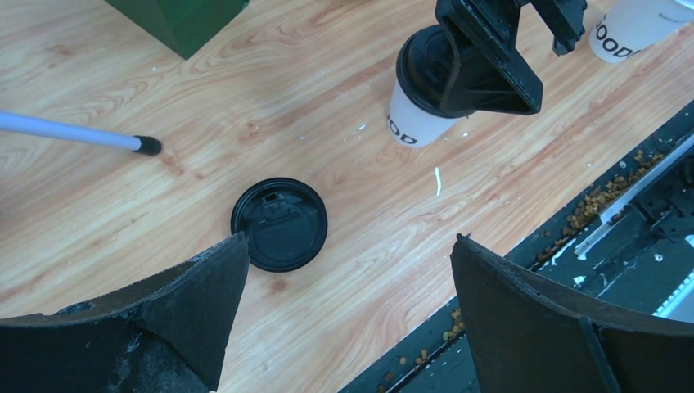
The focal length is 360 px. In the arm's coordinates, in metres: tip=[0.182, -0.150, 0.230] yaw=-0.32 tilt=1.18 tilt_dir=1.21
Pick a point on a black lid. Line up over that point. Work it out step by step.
Black lid: at (281, 216)
Going straight down, the gripper lands at: (326, 278)
Error right in the picture ≈ -0.048 m
Error up in the picture ≈ 0.059 m
Picture right, in the arm's axes = (cos(yaw), sin(yaw)) = (cos(-0.32), sin(-0.32)) = (0.949, -0.315)
Picture up, in the arm's axes = (-sin(yaw), cos(yaw)) = (0.315, 0.949)
Move = error right × picture right + error up × picture up = -0.048 × (0.949, -0.315) + 0.059 × (0.315, 0.949) = (-0.027, 0.071) m
Goal = tip + move = (0.182, -0.150) + (-0.027, 0.071) = (0.155, -0.079) m
Length of the move = √((-0.027)² + 0.071²) = 0.076 m
Already lined up (within 0.02 m)? 0.076 ≥ 0.02, so no
